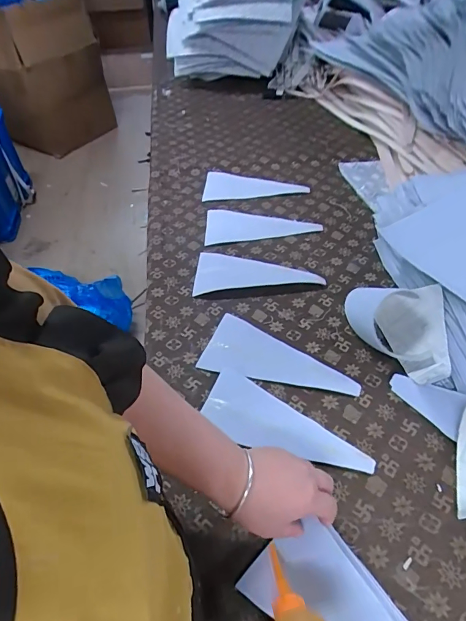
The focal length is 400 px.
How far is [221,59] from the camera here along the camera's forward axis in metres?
1.151

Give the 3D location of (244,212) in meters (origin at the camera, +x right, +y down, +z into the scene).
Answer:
(0.025, -0.201, 0.823)

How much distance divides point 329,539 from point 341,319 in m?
0.330

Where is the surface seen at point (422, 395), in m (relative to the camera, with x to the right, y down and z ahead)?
(0.256, 0.115, 0.542)

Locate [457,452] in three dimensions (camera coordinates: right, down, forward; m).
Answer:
(0.276, 0.175, 0.493)

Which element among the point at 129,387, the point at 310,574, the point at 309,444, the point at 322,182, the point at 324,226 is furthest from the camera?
the point at 322,182

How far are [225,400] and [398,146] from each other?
685mm

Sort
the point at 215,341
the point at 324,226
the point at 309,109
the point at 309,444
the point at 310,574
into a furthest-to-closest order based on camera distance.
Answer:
the point at 309,109 > the point at 324,226 > the point at 215,341 > the point at 309,444 > the point at 310,574

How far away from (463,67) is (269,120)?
0.481 m

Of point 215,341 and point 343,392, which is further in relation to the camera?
point 215,341

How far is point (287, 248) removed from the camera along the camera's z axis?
0.758 meters

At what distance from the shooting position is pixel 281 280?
2.274 feet

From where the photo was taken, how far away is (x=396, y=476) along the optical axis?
487mm

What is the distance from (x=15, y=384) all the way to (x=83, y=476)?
5.0 centimetres

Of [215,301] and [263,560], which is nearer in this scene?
[263,560]

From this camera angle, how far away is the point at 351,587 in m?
0.395

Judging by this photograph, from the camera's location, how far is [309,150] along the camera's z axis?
3.124 feet

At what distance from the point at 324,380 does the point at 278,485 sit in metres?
0.218

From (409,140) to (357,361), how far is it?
0.577m

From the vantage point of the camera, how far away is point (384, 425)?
531 millimetres

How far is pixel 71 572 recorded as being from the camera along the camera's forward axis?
0.149m

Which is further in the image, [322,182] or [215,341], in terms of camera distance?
[322,182]

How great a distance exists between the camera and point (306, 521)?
43.1 centimetres
